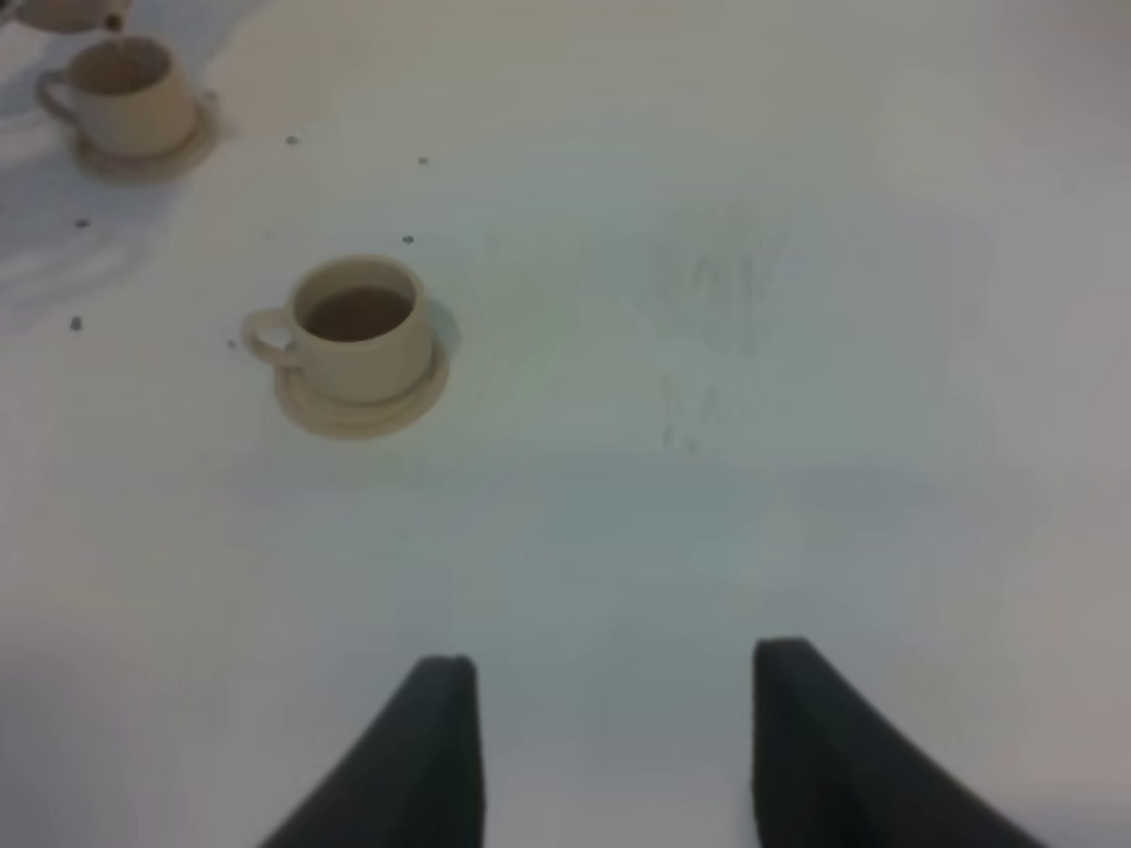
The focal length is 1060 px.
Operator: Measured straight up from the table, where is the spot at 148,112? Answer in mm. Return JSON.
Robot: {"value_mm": 34}
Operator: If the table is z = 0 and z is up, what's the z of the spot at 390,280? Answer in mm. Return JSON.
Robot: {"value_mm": 49}
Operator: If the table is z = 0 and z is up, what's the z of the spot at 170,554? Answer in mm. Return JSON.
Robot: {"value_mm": 0}
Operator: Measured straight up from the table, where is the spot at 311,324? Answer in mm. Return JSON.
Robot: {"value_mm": 41}
